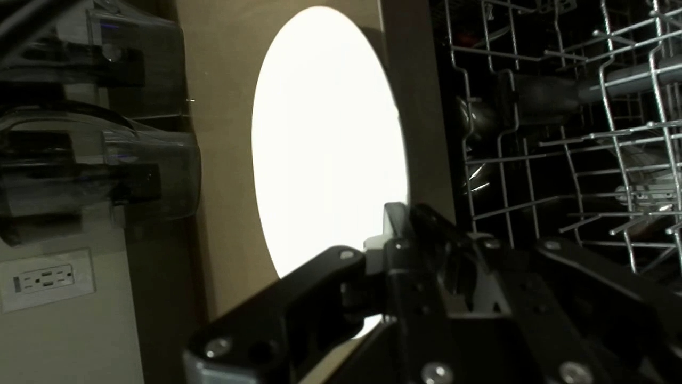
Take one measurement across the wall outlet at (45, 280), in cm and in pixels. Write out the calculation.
True size: about 7.8 cm
Edges: (41, 256), (49, 302)
Size in pixels = sqrt((49 - 41)^2 + (302 - 256)^2) = 47 px
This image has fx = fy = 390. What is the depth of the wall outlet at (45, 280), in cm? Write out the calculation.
Distance from the camera = focal length * true size / size in pixels = 390 * 7.8 / 47 = 64.7 cm
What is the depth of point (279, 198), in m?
0.31
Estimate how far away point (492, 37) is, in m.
0.42
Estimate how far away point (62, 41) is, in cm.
55.3
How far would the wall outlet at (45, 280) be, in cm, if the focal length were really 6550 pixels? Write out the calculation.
Distance from the camera = focal length * true size / size in pixels = 6550 * 7.8 / 47 = 1087.0 cm
